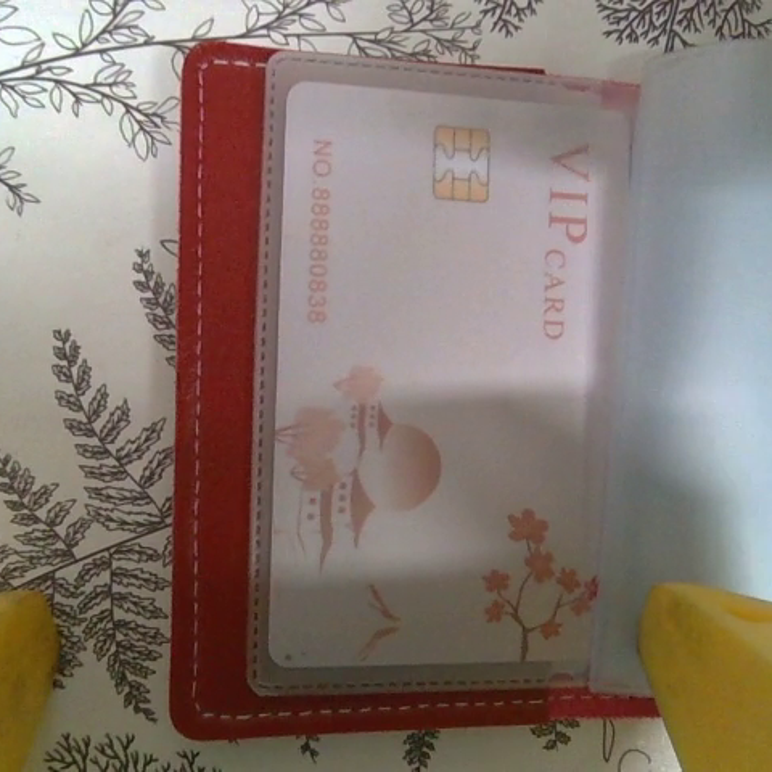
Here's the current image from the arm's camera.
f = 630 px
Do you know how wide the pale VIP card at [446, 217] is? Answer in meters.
0.047 m.
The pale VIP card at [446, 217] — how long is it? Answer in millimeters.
87 mm.
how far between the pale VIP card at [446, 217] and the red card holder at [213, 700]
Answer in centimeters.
8.0 cm.
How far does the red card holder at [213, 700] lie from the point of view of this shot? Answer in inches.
3.6 in.
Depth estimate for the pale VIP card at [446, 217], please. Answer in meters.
0.095 m.
